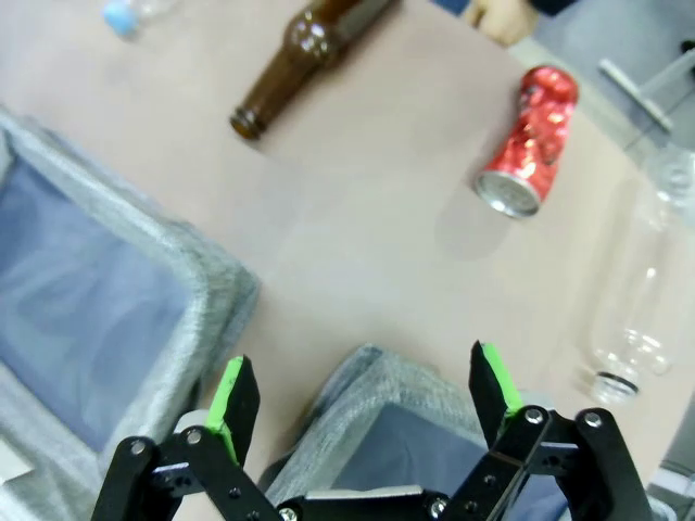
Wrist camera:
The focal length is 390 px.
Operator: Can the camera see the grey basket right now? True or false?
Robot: true
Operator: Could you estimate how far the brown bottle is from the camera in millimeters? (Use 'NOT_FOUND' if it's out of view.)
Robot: 252 mm
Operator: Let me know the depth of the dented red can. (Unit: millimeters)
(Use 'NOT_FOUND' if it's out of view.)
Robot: 257 mm
